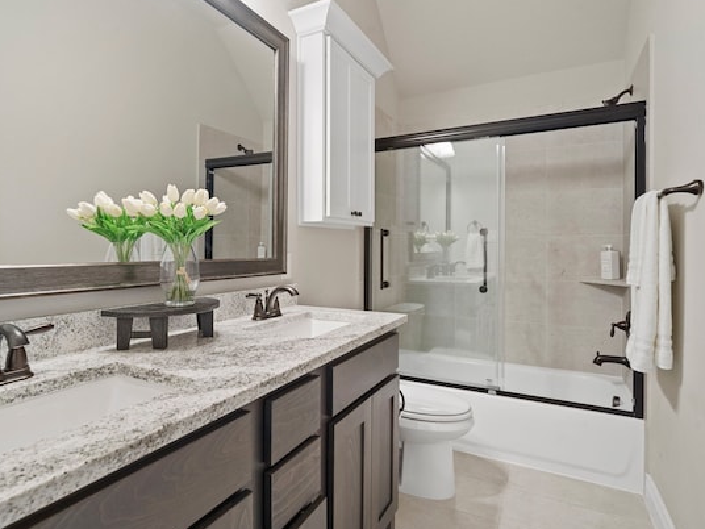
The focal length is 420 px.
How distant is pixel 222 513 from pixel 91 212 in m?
0.84

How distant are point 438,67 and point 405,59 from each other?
260 mm

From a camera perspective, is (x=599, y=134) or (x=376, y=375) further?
(x=599, y=134)

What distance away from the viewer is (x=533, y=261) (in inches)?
126

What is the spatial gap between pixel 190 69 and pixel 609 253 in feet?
8.98

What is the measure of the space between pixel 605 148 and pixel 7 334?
3413 millimetres

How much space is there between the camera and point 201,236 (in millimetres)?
1522

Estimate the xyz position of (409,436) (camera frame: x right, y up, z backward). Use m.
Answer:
(0.26, -0.80, -1.98)

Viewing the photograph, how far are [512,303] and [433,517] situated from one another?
1836 millimetres

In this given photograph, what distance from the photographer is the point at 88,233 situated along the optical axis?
112 centimetres

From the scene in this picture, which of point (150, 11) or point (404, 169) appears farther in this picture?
point (404, 169)

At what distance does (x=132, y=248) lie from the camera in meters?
1.24

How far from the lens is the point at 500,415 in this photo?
2460 millimetres

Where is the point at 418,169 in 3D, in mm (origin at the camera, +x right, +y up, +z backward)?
(465, 676, -3032)

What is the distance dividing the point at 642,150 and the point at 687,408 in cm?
132

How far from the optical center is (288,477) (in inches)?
38.0

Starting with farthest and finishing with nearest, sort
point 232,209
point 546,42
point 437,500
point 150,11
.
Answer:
point 546,42, point 437,500, point 232,209, point 150,11

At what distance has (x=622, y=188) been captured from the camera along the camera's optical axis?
9.68 ft

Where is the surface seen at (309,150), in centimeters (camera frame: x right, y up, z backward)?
(-21, 55, -203)

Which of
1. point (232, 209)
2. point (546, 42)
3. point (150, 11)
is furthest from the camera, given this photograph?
point (546, 42)

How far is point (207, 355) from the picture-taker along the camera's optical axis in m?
1.03

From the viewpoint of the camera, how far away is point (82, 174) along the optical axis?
1093 millimetres

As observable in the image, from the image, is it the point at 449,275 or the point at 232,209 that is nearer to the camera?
the point at 232,209
